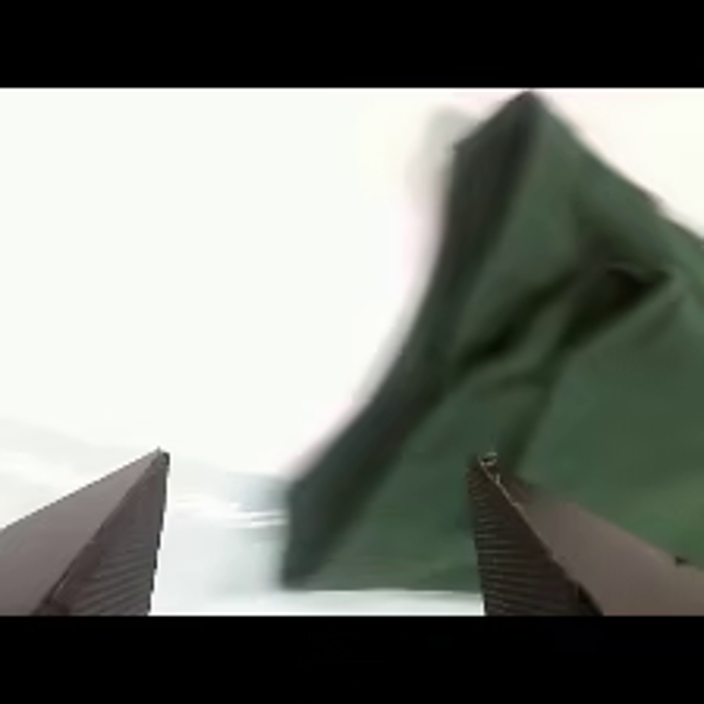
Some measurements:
[INFO] measured depth of the spot at (381, 341): 12.5 inches
[INFO] measured depth of the spot at (143, 190): 10.1 inches
[INFO] measured depth of the spot at (535, 187): 12.5 inches
[INFO] measured depth of the spot at (394, 234): 11.9 inches
